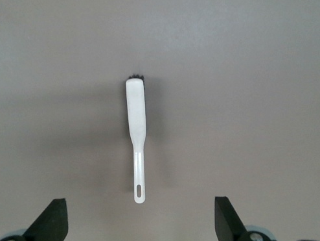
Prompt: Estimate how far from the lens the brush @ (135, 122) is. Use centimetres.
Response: 57.1 centimeters

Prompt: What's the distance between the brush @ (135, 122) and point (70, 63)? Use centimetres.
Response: 20.0 centimeters

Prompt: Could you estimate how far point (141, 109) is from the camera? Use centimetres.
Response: 56.4 centimeters

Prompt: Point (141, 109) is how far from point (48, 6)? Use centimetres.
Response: 30.3 centimeters

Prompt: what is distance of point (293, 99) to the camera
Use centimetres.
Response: 59.8 centimeters

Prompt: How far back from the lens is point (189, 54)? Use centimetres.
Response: 56.7 centimeters

